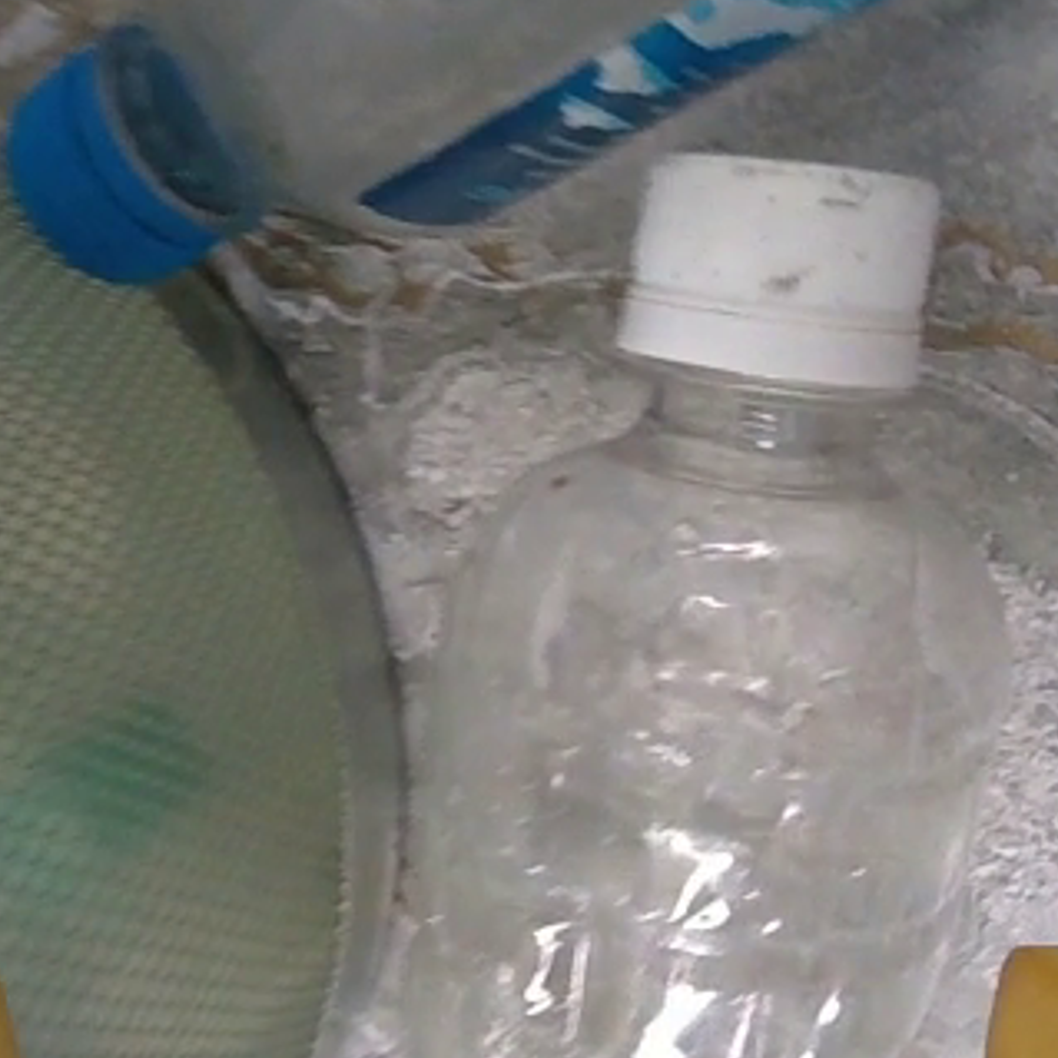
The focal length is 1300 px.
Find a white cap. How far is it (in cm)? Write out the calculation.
Position in the image: (774, 266)
Edge pixels: (636, 252), (922, 290)
Size in the image = √((922 - 636)² + (290 - 252)²) = 289 px
True size ≈ 2.8 cm
Depth = focal length × true size / size in the image = 1300 × 2.8 / 289 = 12.6 cm
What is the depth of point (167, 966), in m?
0.155
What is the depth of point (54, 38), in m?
0.219
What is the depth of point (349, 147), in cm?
13.9
